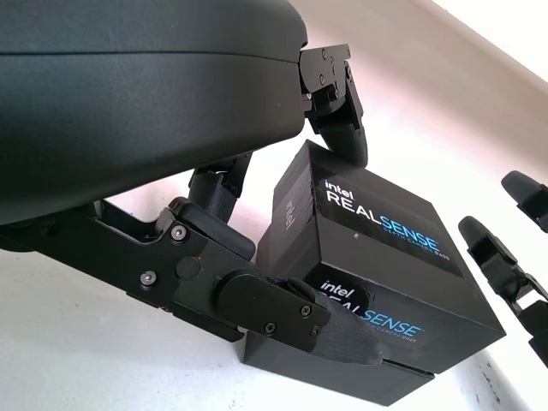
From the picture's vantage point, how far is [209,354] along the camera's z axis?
162mm

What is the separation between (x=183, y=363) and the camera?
152mm

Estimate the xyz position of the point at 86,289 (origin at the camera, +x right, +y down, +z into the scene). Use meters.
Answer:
(-0.087, 0.040, 0.154)

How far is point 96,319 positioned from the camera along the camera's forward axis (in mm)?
147

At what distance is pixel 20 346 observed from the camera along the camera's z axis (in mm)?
126

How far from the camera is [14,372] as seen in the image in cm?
11.9

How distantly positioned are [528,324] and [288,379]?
203mm

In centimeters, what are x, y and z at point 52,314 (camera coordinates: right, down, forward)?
(-9.3, 4.7, 13.9)

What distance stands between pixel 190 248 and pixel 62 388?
0.091 m

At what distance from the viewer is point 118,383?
0.133 meters

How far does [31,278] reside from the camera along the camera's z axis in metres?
0.145

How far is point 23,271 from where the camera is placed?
146mm

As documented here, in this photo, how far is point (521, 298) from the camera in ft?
0.929

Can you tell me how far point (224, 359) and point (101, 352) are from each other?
5.6 centimetres

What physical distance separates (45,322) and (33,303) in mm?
10

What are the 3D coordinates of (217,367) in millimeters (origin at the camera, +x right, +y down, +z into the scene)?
(-26, 79, 159)
